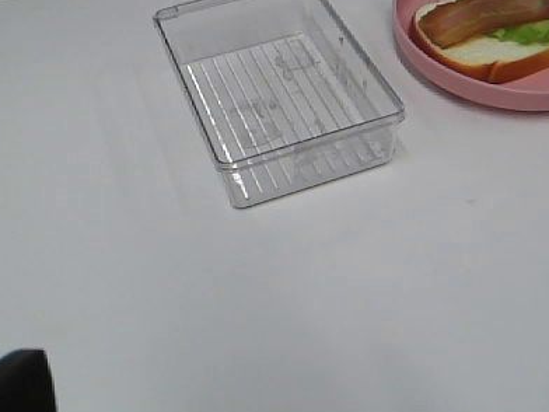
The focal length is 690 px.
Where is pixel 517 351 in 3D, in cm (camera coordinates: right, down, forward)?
(13.9, 8.3, 39.1)

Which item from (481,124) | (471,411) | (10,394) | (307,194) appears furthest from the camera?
(481,124)

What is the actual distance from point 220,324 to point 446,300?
0.452ft

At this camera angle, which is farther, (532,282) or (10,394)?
(532,282)

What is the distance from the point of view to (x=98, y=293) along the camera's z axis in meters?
0.441

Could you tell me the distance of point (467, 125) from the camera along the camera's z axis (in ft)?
1.699

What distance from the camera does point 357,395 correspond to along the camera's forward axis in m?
0.381

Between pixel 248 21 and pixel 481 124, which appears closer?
pixel 481 124

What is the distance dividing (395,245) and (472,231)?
0.052 meters

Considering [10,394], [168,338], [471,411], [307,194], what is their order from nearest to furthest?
[10,394]
[471,411]
[168,338]
[307,194]

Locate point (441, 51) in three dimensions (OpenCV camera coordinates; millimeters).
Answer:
(132, -122, 539)

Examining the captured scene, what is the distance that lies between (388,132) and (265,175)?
9.0 cm

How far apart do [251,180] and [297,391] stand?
14.7 cm

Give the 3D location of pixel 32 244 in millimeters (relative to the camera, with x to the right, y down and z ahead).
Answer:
(-160, 26, 472)

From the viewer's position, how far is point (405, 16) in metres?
0.590

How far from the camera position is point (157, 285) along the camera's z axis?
44.2 centimetres

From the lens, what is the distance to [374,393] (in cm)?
38.1

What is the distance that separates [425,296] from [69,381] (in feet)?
0.703

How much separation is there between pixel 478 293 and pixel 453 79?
181 mm

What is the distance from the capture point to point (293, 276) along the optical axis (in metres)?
0.438

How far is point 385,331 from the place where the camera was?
406 millimetres

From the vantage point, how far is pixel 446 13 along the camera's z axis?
55.5 centimetres

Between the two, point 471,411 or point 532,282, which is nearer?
point 471,411
